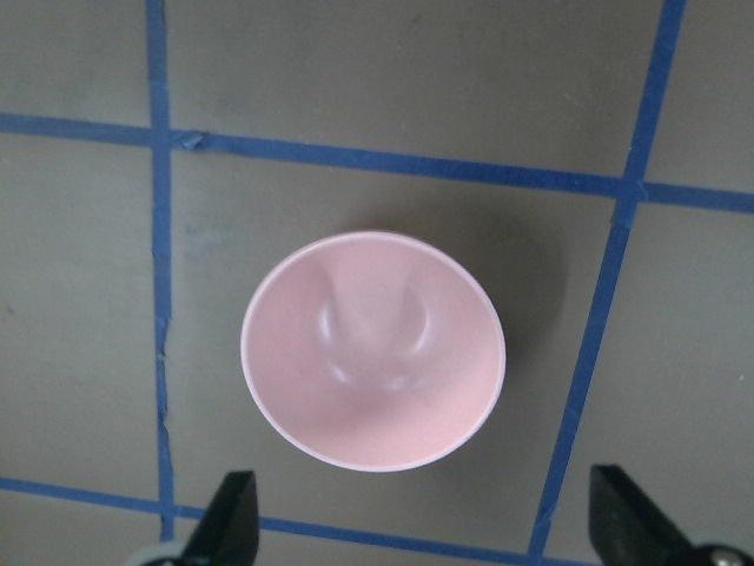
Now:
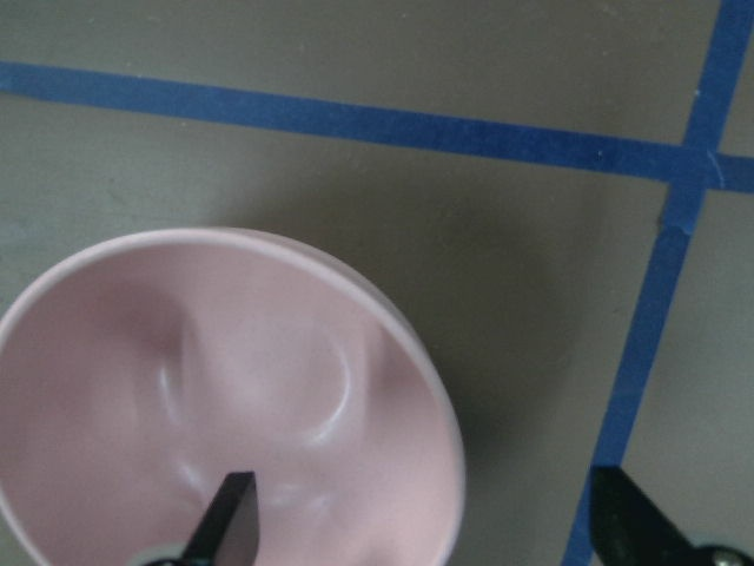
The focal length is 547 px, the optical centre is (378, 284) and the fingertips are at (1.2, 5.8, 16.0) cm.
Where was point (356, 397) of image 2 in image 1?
[432, 329]
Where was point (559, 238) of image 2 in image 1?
[553, 232]
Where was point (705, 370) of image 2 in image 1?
[642, 308]
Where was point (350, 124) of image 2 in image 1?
[430, 169]
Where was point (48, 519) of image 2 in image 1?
[272, 398]
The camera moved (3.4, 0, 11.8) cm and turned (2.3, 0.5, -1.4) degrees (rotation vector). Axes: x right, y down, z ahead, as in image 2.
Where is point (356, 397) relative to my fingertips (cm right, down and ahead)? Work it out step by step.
Same point in image 1: (432, 329)
Lens distortion: small
With the camera's turn undone = (432, 329) rotated by (-2.3, -0.5, 1.4) degrees = (426, 352)
Disparity in x = 426 - 356 = 70 px
Pixels from centre = 426 - 378 = 48 px
Depth = (focal length · move right - pixels from centre · move ahead) / disparity = (547 · 3.4 - 48 · 11.8) / 70 = (1859.8 - 566.4) / 70 = 1293.4 / 70 = 18.5 cm
Right of the camera = (x - centre x) · depth / focal length = (356 - 378) · 18.5 / 547 = -0.7 cm
Down from the camera = (y - centre y) · depth / focal length = (397 - 284) · 18.5 / 547 = 3.8 cm
From the fingertips = (right, down, depth) - fingertips = (-0.7, 3.8, 18.5) - (1.2, 5.8, 16.0) = (-1.9, -2.0, 2.5) cm
Would closing now pinch that exact spot? no
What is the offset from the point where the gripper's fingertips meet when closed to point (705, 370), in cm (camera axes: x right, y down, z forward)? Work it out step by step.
Same point in image 1: (642, 308)
Lens distortion: small
With the camera's turn undone = (642, 308) rotated by (-2.3, -0.5, 1.4) degrees = (636, 336)
Disparity in x = 636 - 705 = -69 px
Pixels from centre = 636 - 378 = 258 px
Depth = (focal length · move right - pixels from centre · move ahead) / disparity = (547 · 3.4 - 258 · 11.8) / (-69) = (1859.8 - 3044.4) / (-69) = -1184.6 / (-69) = 17.2 cm
Right of the camera = (x - centre x) · depth / focal length = (705 - 378) · 17.2 / 547 = 10.3 cm
Down from the camera = (y - centre y) · depth / focal length = (370 - 284) · 17.2 / 547 = 2.7 cm
From the fingertips = (right, down, depth) - fingertips = (10.3, 2.7, 17.2) - (1.2, 5.8, 16.0) = (9.1, -3.1, 1.2) cm
Would closing now pinch that exact spot? no
